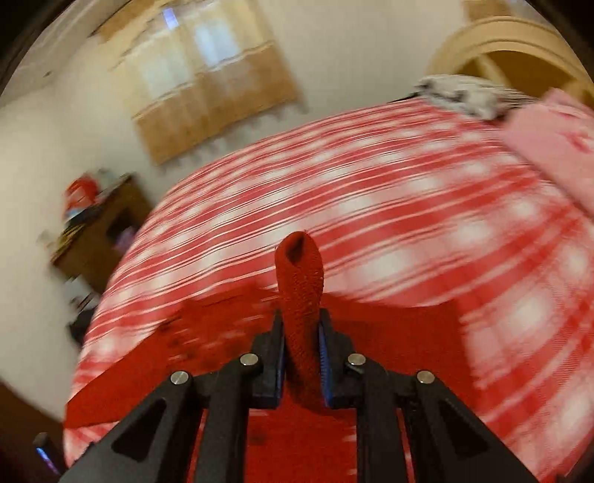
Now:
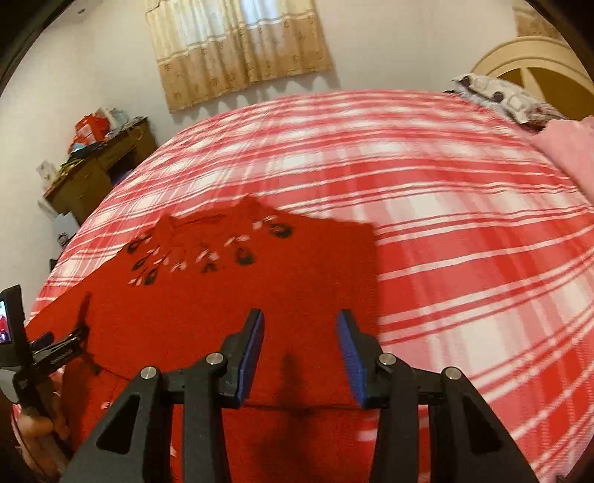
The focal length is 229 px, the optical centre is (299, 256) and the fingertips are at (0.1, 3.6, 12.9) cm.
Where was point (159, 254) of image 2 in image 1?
[189, 334]
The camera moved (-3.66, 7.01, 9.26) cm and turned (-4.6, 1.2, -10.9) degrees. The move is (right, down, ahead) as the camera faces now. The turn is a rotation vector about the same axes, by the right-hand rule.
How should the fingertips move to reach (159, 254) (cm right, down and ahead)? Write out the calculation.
In image 1: (189, 334)
Lens distortion: too large to triangulate
Depth by eye ≈ 25.1 cm
Right of the camera ≈ -17.7 cm
Down from the camera ≈ -0.2 cm
From the fingertips = (right, down, depth) - fingertips = (-17.7, -0.2, 25.1) - (0.1, 3.6, 12.9) = (-17.8, -3.8, 12.2) cm
Between the fingers? no
